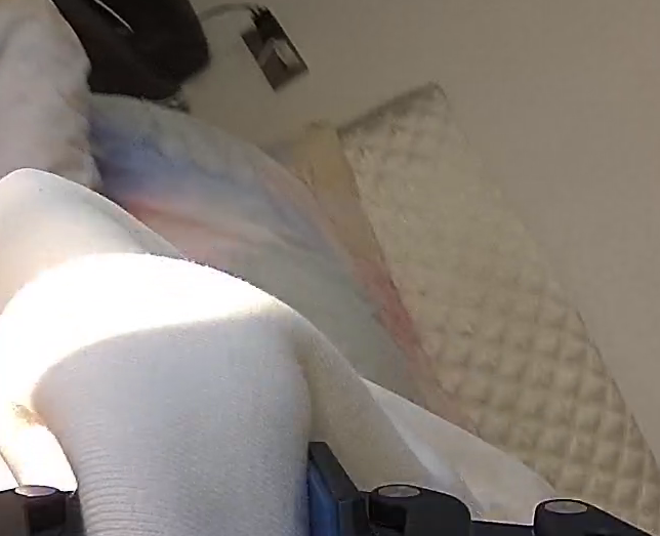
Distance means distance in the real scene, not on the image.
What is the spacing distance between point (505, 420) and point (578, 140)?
1.723ft

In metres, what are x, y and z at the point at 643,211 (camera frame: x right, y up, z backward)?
(0.557, 0.098, -1.269)

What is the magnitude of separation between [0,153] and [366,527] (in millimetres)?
582

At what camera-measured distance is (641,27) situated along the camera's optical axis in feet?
4.403

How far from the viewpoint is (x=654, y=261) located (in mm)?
1246

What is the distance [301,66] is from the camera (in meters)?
1.510

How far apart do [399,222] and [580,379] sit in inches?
15.51

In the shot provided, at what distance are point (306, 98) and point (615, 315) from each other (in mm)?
717

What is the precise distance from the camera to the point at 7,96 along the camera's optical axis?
2.095 feet

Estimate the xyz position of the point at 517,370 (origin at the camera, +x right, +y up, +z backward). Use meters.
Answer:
(0.298, -0.160, -1.177)

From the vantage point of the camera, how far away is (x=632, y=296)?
1242 mm

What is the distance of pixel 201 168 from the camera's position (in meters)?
0.820

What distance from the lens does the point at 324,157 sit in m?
1.249

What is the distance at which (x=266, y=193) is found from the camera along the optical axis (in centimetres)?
86.6

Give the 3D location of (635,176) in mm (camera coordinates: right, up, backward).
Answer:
(552, 161, -1287)

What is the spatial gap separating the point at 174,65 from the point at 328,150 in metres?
0.466

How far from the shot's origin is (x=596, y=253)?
1274 millimetres

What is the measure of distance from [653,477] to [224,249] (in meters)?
0.799
